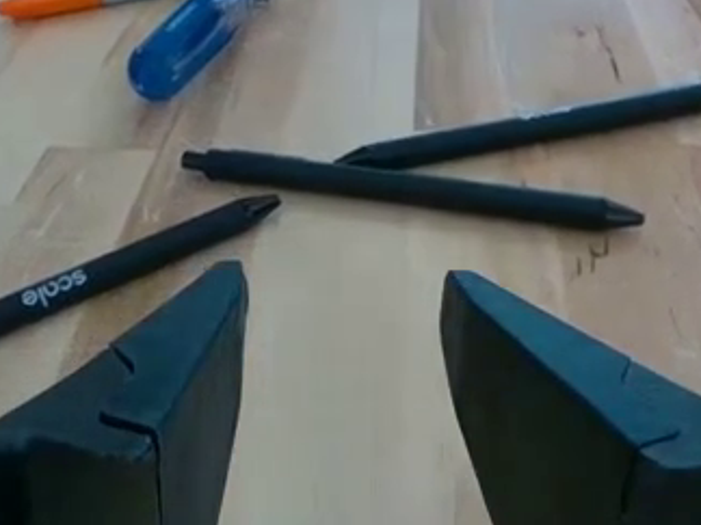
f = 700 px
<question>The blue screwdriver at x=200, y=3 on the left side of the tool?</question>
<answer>Yes.</answer>
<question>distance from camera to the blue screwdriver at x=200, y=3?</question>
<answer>~29.6 cm.</answer>
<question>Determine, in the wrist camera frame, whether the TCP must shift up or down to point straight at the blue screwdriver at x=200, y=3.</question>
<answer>Up.</answer>
